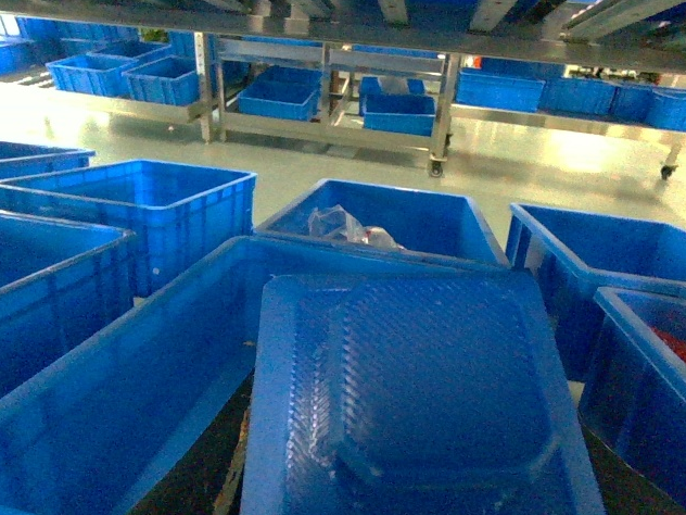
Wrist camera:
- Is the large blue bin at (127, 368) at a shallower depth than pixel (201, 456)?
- no
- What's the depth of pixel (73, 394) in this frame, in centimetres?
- Close to 29 cm.
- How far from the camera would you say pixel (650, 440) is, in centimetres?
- Roughly 38 cm from the viewpoint.
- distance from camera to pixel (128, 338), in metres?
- Depth: 0.35 m.
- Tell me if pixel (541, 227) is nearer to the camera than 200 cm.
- yes
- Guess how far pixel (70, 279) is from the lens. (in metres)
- 0.46 m or so.
